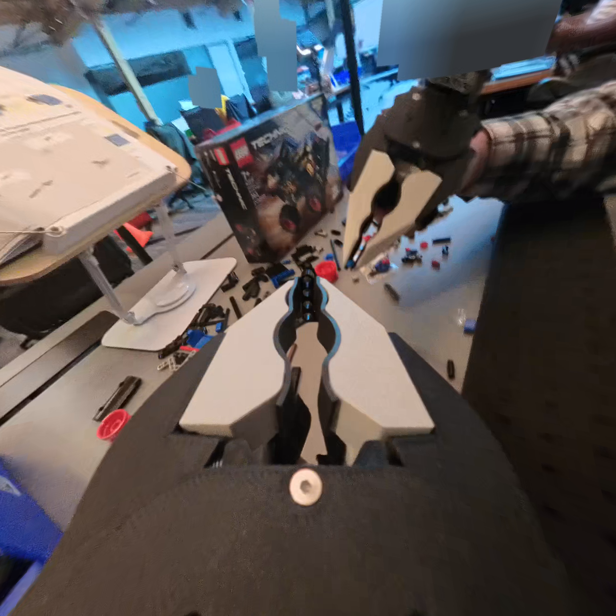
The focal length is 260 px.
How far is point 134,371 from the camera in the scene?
34.9cm

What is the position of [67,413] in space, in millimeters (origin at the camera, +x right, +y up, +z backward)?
(-303, -133, -325)

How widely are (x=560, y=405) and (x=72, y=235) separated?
0.46 meters

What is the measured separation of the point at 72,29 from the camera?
4824 millimetres

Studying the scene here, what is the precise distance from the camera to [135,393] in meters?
0.32

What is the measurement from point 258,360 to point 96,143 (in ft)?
1.55

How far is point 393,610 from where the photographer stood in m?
0.04

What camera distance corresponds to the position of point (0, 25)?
171.41 inches

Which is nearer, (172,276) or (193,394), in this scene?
(193,394)

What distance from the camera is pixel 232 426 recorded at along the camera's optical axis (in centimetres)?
6.4

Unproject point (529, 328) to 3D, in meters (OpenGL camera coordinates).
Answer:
(0.184, -0.017, -0.214)

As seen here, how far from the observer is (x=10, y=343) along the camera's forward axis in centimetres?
222.3

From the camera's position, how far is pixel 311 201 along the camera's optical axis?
0.49 metres

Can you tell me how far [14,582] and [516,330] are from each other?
0.40 m

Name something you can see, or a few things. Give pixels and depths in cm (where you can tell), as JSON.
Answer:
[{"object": "white stand", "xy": [166, 306], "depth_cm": 43.5}, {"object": "booklet", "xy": [66, 159], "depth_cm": 32.9}, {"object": "plaid sleeve", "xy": [546, 140], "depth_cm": 25.9}, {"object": "red hub", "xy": [113, 425]}]

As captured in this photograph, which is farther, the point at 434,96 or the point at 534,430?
the point at 434,96

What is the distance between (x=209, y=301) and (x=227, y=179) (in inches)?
7.35

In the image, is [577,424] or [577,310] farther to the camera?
[577,310]
